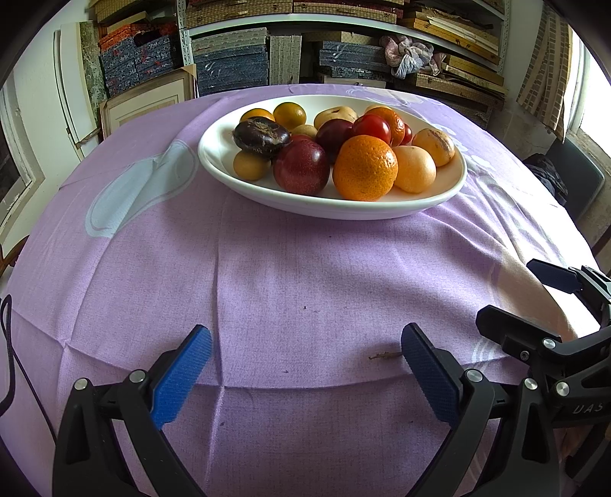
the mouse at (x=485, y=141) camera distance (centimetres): Not in the image
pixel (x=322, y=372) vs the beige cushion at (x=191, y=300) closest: No beige cushion in this image
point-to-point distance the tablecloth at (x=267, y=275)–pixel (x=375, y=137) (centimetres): 11.8
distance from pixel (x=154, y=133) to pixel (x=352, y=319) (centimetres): 44.4
